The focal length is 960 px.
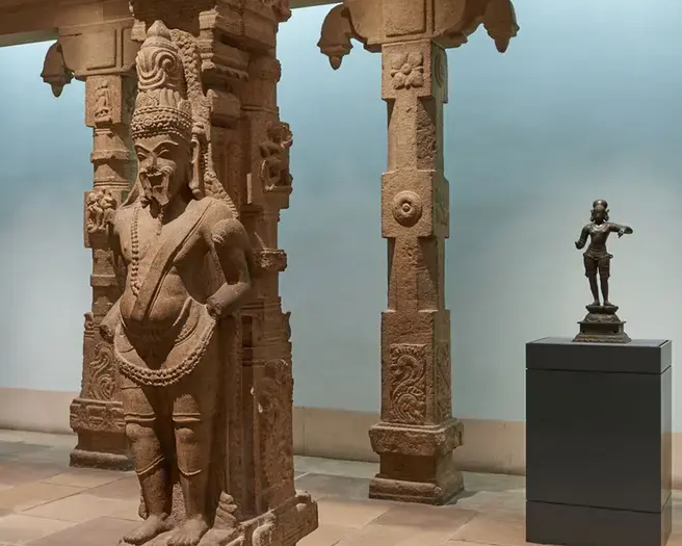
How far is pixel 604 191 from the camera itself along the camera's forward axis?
732cm

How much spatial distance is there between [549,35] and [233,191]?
13.7 ft

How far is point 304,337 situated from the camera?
8.38m

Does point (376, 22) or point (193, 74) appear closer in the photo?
point (193, 74)

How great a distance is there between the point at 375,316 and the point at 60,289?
336cm

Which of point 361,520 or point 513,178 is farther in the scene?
point 513,178

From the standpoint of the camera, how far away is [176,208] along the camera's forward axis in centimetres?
386

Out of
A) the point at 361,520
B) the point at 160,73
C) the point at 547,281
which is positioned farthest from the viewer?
the point at 547,281

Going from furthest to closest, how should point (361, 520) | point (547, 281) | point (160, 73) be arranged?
point (547, 281)
point (361, 520)
point (160, 73)

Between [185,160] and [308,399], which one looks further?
[308,399]

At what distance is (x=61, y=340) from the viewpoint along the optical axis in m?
9.55

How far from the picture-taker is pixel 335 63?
23.6ft

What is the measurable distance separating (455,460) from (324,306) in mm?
1713

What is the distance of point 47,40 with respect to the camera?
8.85m

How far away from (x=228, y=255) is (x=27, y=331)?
6.48 metres

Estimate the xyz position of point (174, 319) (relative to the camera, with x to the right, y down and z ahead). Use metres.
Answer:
(-0.66, 0.18, 3.80)

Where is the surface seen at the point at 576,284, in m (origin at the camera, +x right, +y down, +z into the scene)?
(1.80, 0.09, 7.42)

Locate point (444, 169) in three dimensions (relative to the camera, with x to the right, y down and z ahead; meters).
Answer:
(0.83, -0.84, 7.79)

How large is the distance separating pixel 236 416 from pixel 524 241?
4.00 meters

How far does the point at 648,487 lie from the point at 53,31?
6.07 meters

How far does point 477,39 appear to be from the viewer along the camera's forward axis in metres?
7.84

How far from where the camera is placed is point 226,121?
4226mm

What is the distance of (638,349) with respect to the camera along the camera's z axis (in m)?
5.31
